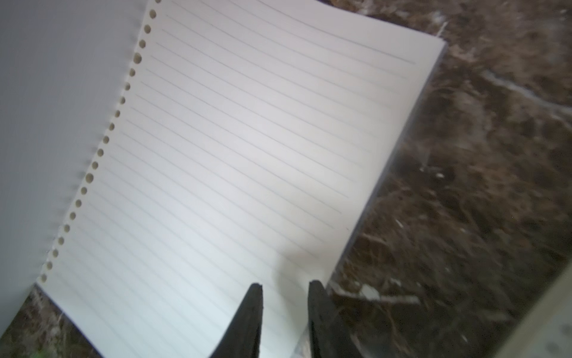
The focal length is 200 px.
1. Test item: indicate whether the small notebook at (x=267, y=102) is located left or right of the gripper.
1) left
2) right
1) left
